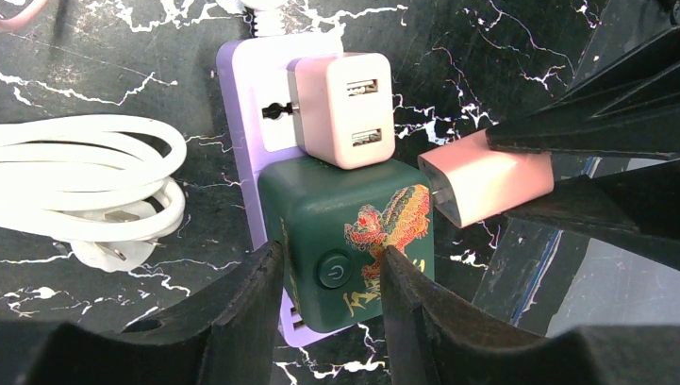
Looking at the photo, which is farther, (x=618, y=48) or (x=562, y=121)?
(x=618, y=48)

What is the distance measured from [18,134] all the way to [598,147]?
0.21 metres

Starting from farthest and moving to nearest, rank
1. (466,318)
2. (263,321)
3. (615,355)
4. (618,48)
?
(618,48), (263,321), (466,318), (615,355)

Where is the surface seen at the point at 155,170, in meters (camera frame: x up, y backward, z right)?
(0.009, -0.164, -0.075)

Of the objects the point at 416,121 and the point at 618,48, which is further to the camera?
the point at 618,48

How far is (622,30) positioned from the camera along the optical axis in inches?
12.65

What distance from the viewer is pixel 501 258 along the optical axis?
1.080 ft

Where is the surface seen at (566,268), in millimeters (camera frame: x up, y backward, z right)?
(-70, -375, 209)

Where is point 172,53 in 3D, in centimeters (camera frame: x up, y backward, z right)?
(6.2, -18.2, -7.5)

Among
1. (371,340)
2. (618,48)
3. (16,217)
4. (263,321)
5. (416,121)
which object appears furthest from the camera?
(618,48)

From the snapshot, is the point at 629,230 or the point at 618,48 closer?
the point at 629,230

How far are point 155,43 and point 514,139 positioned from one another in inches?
6.13

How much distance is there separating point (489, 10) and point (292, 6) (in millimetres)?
130

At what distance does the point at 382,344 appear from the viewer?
0.960 feet

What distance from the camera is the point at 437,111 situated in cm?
25.8

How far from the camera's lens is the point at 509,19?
26.5 centimetres

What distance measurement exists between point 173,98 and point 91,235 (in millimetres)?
73

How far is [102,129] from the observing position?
0.549 ft

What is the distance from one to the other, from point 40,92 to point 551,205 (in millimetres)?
213

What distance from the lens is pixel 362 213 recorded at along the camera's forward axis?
14.1cm

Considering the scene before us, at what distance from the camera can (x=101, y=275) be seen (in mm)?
193

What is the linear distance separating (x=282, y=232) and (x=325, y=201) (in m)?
0.02

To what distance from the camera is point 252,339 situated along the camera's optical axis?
0.305 feet
